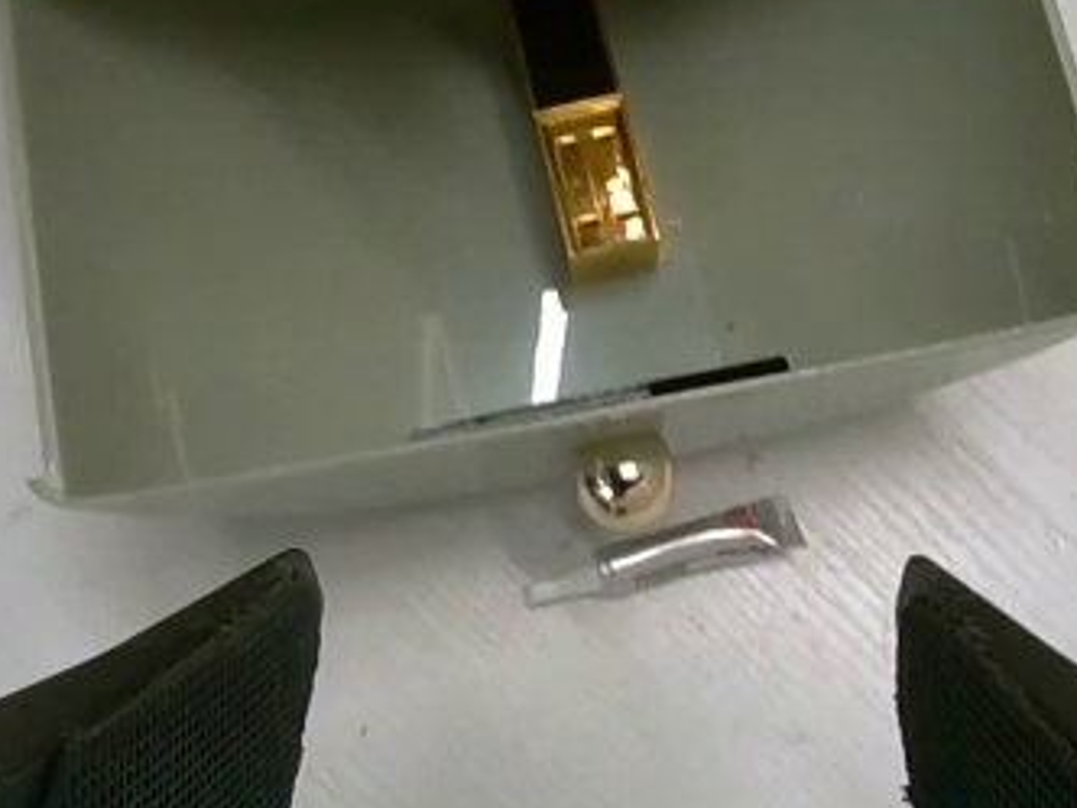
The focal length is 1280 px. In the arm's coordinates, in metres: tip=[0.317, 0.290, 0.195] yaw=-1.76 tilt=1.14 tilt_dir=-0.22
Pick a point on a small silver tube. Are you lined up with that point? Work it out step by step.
Small silver tube: pixel (760, 530)
Where the gripper would land, going straight down: (591, 684)
Gap right in the picture: about 0.042 m
Gap up in the picture: about 0.039 m
Picture right, in the arm's axes = (cos(yaw), sin(yaw)) = (cos(-1.76), sin(-1.76)) = (-0.188, -0.982)
Picture up, in the arm's axes = (-sin(yaw), cos(yaw)) = (0.982, -0.188)
Move = gap right * picture right + gap up * picture up = 0.042 * (-0.188, -0.982) + 0.039 * (0.982, -0.188) = (0.030, -0.049) m
New position = tip + move = (0.317, 0.290) + (0.030, -0.049) = (0.347, 0.241) m
Distance to move = sqrt(0.030^2 + (-0.049)^2) = 0.057 m
Lined up (within 0.02 m)? 0.057 >= 0.02, so no
